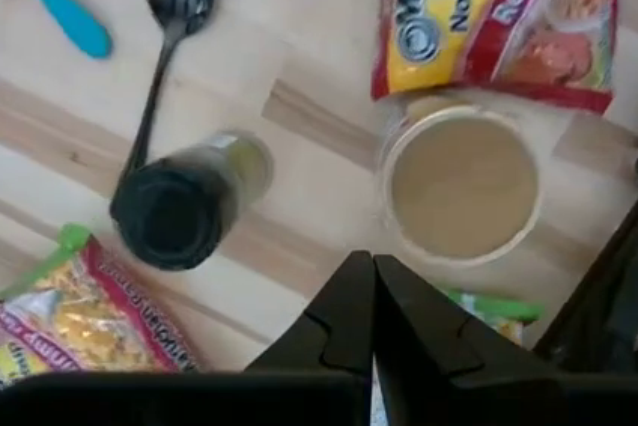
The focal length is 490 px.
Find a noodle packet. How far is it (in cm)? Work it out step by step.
Pixel: (500, 2)
Edge pixels: (383, 1), (617, 15)
Size in the image = sqrt((617 - 383)^2 + (15 - 1)^2) = 234 px
Real size ≈ 11.1 cm
Distance = focal length * real size / size in the image = 490 * 11.1 / 234 = 23.2 cm
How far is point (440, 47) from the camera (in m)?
0.23
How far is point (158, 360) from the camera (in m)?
0.29
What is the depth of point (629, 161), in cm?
27.5
